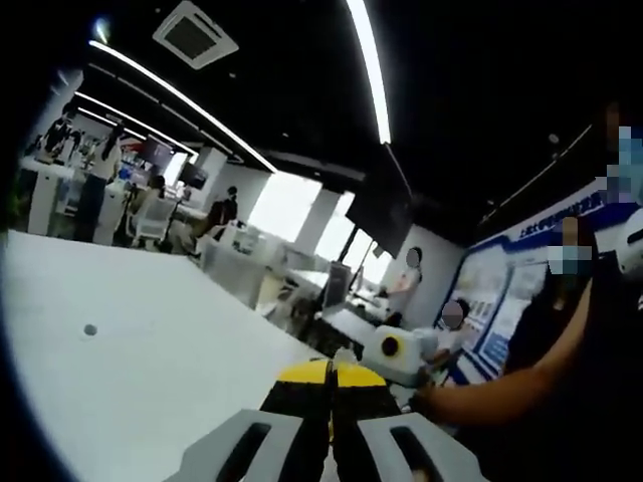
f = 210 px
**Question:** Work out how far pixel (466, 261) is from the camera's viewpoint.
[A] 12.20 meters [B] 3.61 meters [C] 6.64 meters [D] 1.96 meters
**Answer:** B

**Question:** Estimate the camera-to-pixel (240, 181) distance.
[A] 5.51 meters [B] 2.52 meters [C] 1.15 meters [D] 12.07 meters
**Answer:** A

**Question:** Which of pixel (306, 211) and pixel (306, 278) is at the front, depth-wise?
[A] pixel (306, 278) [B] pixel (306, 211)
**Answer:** A

